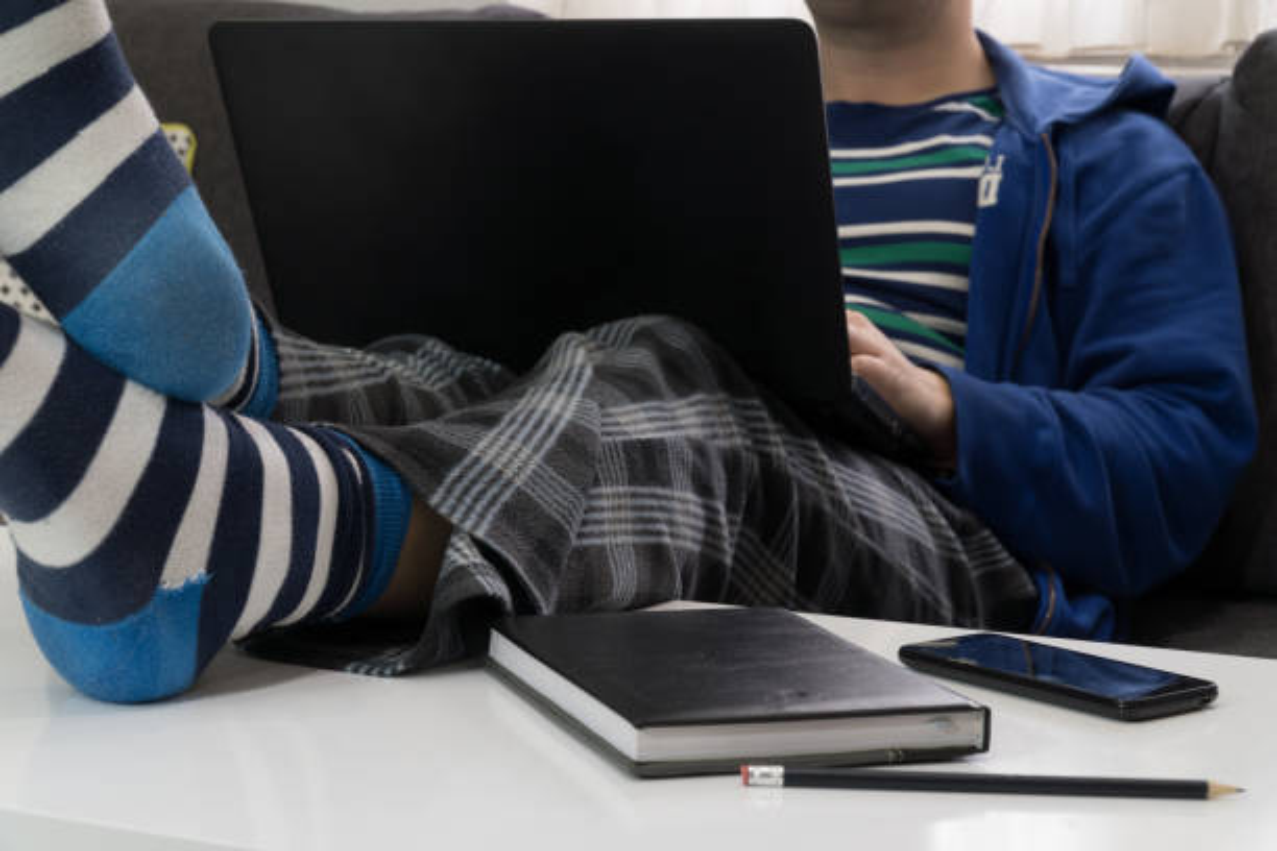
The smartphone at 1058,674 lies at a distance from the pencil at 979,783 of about 5.5 inches.
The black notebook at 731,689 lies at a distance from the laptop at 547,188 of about 17.5 inches.
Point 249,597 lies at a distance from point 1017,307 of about 30.0 inches.
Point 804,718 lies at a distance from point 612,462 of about 11.2 inches.
